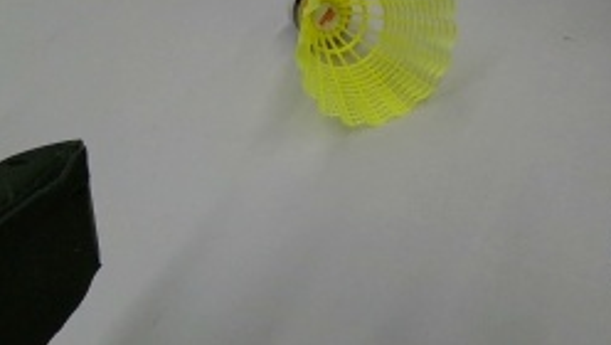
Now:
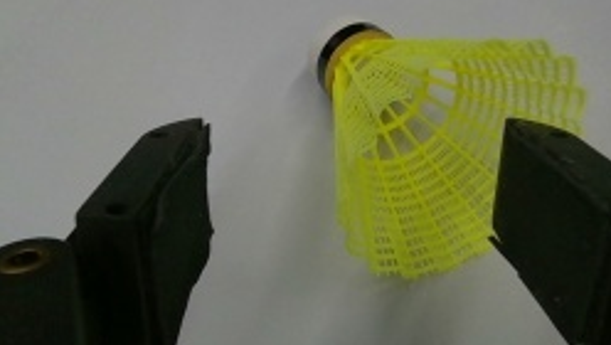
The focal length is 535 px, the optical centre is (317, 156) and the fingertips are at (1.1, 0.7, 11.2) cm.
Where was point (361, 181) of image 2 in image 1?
[319, 76]
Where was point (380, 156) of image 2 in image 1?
[333, 64]
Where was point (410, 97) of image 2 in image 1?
[354, 30]
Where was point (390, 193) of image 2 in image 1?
[339, 84]
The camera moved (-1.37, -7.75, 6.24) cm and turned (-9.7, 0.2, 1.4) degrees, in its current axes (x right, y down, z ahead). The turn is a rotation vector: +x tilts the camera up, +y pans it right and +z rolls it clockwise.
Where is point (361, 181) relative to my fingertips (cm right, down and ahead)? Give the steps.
Same point in image 1: (319, 76)
Lens distortion: small
Corrected for the turn = (319, 76) rotated by (9.7, -0.2, -1.4) degrees = (314, -20)
Disparity in y = -20 - 181 = -201 px
Pixels from centre = -20 - 156 = -176 px
Depth = (focal length × move down - pixels from centre × move ahead) / disparity = (535 × (-7.75) - (-176) × 6.24) / (-201) = (-4146.25 - (-1098.24)) / (-201) = -3048.01 / (-201) = 15.2 cm
Right of the camera = (x - centre x) × depth / focal length = (361 - 317) × 15.2 / 535 = 1.3 cm
Down from the camera = (y - centre y) × depth / focal length = (181 - 156) × 15.2 / 535 = 0.7 cm
From the fingertips = (right, down, depth) - fingertips = (1.3, 0.7, 15.2) - (1.1, 0.7, 11.2) = (0.2, 0.0, 4.0) cm
Between the fingers? no
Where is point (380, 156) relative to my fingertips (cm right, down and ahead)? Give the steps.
Same point in image 1: (333, 64)
Lens distortion: small
Corrected for the turn = (333, 64) rotated by (9.7, -0.2, -1.4) degrees = (328, -33)
Disparity in y = -33 - 156 = -189 px
Pixels from centre = -33 - 156 = -189 px
Depth = (focal length × move down - pixels from centre × move ahead) / disparity = (535 × (-7.75) - (-189) × 6.24) / (-189) = (-4146.25 - (-1179.36)) / (-189) = -2966.89 / (-189) = 15.7 cm
Right of the camera = (x - centre x) × depth / focal length = (380 - 317) × 15.7 / 535 = 1.8 cm
Down from the camera = (y - centre y) × depth / focal length = (156 - 156) × 15.7 / 535 = 0.0 cm
From the fingertips = (right, down, depth) - fingertips = (1.8, 0.0, 15.7) - (1.1, 0.7, 11.2) = (0.7, -0.7, 4.5) cm
Between the fingers? no
